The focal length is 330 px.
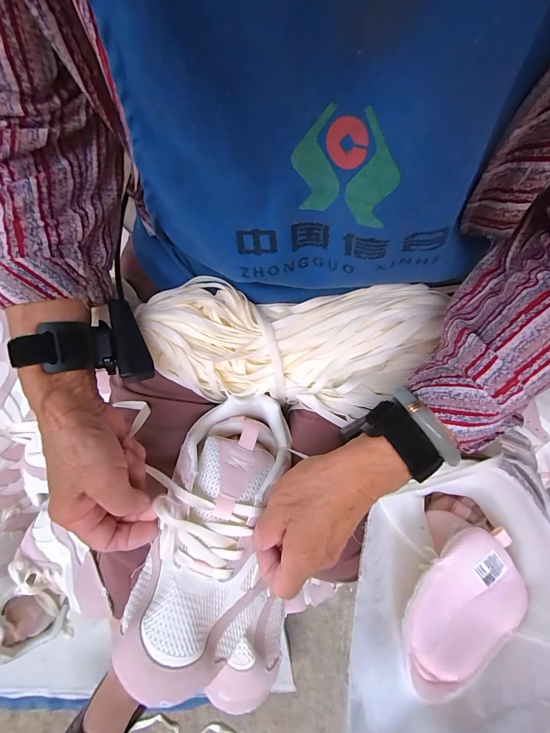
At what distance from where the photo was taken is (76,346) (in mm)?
238

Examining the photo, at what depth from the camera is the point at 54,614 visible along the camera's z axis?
20.66 inches

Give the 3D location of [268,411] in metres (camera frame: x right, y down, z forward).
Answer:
(-0.006, 0.046, 0.342)

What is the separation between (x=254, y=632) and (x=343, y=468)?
208mm

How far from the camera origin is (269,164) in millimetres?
200

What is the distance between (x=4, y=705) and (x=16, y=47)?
94.2cm

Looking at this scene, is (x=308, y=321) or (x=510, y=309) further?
(x=308, y=321)

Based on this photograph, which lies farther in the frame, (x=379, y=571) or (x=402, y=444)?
(x=379, y=571)

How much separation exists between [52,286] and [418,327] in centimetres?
28.9

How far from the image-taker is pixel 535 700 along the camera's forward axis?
22.4cm

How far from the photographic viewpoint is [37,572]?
0.478m

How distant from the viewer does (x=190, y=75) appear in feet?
0.522

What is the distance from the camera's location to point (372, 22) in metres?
0.132

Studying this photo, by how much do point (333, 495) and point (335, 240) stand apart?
0.176 m

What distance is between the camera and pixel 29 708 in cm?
58.4

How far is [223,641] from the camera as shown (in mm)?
273

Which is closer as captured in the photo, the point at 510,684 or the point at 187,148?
the point at 187,148

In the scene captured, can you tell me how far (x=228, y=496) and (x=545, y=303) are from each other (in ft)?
0.868

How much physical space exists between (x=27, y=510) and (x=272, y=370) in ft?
1.782

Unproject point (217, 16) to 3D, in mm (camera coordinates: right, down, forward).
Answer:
(-24, -150, 140)

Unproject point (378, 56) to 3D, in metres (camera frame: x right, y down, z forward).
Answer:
(0.045, -0.135, 0.143)
